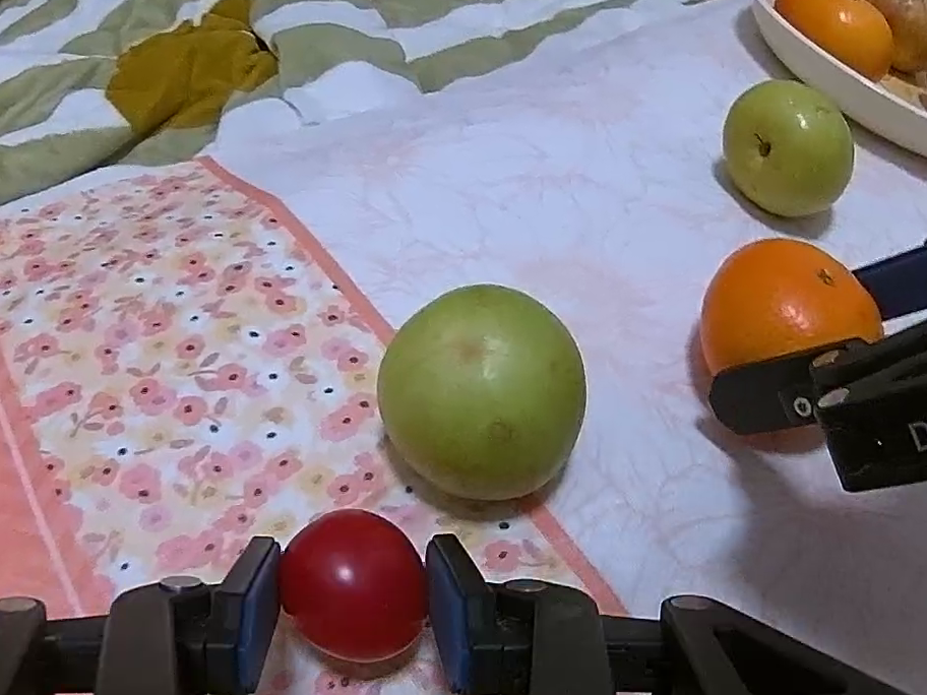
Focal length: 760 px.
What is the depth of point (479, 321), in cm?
17.4
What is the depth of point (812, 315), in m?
0.178
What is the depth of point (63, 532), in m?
0.190
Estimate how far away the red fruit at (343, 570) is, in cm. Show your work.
True size ≈ 3.2 cm
Edges: (309, 524), (402, 650)
Size in pixels = √((402 − 309)² + (650 − 524)²) = 157 px
Distance from the camera = focal length × true size / size in pixels = 760 × 3.2 / 157 = 15.5 cm
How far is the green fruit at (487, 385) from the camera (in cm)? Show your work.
True size ≈ 5.0 cm
Edges: (433, 483), (535, 300)
Size in pixels = √((535 − 433)² + (483 − 300)²) = 210 px
Distance from the camera = focal length × true size / size in pixels = 760 × 5.0 / 210 = 18.1 cm
